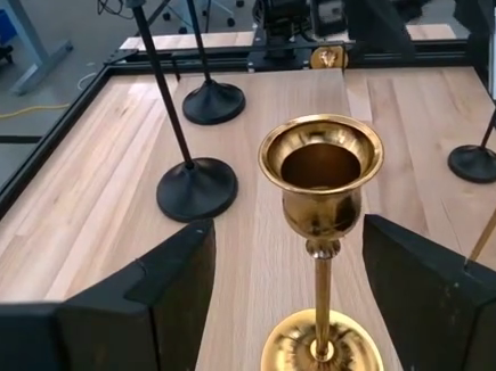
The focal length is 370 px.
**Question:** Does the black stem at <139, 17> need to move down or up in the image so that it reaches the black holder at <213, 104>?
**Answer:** down

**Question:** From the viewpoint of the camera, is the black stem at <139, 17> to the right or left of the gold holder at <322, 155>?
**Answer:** left

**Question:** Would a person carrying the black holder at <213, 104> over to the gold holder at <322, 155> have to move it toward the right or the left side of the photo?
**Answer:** right

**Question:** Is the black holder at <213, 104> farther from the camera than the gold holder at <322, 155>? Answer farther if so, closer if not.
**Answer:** farther

